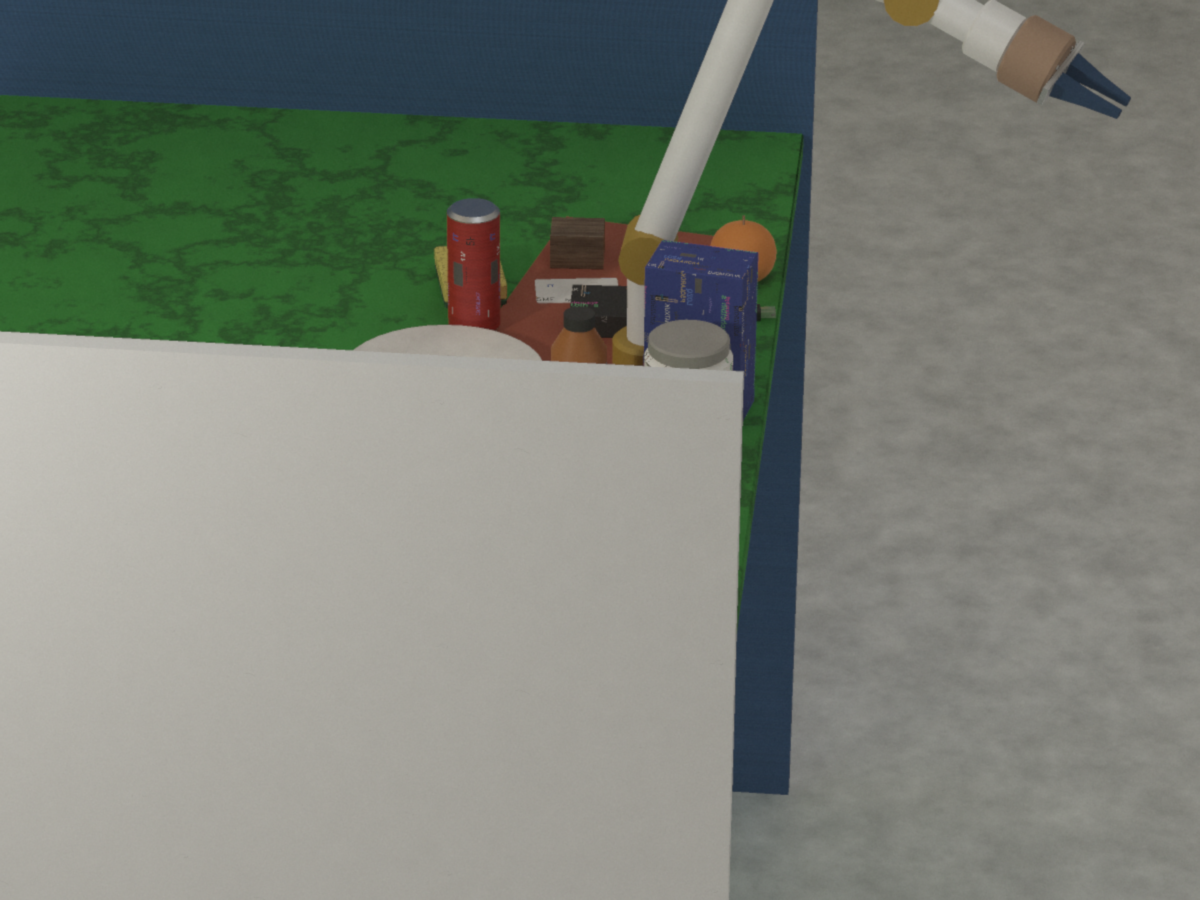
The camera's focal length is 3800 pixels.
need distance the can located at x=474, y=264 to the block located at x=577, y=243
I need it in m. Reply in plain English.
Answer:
My estimate is 0.20 meters.
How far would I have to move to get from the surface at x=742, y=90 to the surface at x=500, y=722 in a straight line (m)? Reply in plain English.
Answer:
About 1.25 meters, straight-line.
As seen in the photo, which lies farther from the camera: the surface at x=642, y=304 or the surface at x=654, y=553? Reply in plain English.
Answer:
I think the surface at x=642, y=304.
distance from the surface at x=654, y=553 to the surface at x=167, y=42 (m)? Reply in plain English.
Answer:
Around 1.41 meters, point to point.
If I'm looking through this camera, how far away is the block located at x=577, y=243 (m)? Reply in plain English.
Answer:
3.97 meters.
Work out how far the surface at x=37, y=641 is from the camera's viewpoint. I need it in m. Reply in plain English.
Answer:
Its depth is about 3.24 meters.
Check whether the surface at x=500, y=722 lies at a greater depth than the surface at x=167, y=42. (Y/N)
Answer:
N
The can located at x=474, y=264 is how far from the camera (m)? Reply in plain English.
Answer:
3.80 meters, roughly.
